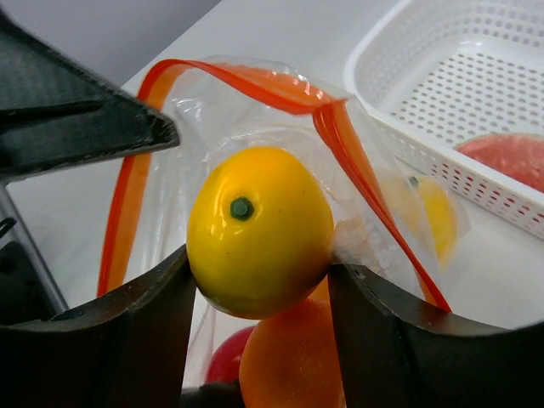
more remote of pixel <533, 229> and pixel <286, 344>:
Pixel <533, 229>.
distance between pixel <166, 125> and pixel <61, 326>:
11.1 centimetres.
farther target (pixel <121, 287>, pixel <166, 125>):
Pixel <166, 125>.
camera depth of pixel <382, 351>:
7.6 centimetres.
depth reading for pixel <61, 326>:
6.0 centimetres.
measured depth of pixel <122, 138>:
14.7 centimetres.
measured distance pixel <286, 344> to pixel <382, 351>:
7.1 centimetres.
